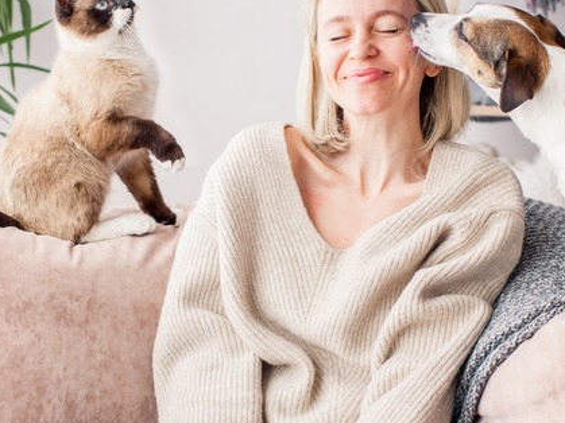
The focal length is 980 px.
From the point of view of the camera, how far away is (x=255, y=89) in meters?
2.77

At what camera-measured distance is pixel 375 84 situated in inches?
60.3

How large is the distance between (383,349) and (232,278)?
0.25 meters

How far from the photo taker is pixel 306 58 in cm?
168

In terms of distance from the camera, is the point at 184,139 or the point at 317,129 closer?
the point at 317,129

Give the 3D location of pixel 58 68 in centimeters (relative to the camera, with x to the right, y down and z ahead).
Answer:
(-38, -24, 166)

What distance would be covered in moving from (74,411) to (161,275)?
0.85 feet

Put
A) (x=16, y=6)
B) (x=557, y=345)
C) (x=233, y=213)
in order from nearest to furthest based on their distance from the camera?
(x=557, y=345)
(x=233, y=213)
(x=16, y=6)

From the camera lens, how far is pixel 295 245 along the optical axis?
59.3 inches

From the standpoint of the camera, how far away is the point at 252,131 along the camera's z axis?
5.21 ft

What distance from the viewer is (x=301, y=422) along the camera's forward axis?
1.42m

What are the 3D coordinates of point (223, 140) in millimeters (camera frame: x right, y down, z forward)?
(-169, -201, 2781)

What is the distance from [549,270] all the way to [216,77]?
1493 mm

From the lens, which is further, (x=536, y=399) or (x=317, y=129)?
(x=317, y=129)

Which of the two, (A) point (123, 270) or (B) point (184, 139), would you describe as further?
(B) point (184, 139)

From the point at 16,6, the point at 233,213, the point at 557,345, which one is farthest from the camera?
the point at 16,6

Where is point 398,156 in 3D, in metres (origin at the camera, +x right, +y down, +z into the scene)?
(0.19, -0.09, 1.60)

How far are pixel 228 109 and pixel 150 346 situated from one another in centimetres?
130

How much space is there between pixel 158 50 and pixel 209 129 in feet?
0.86

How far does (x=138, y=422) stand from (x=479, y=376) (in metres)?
0.55

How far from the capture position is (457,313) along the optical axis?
143 centimetres

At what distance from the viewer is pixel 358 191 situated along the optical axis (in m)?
1.58

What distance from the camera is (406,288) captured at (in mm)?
1430
